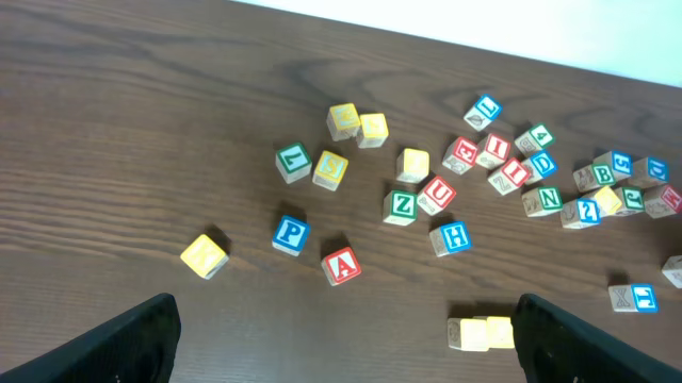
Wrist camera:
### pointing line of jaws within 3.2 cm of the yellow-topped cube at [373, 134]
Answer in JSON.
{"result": false}

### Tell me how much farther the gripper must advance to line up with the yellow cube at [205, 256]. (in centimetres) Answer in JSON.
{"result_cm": 19.5}

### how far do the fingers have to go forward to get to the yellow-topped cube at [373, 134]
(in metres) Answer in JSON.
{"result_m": 0.321}

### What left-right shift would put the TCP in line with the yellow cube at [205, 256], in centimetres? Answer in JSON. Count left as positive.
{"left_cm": 13.1}

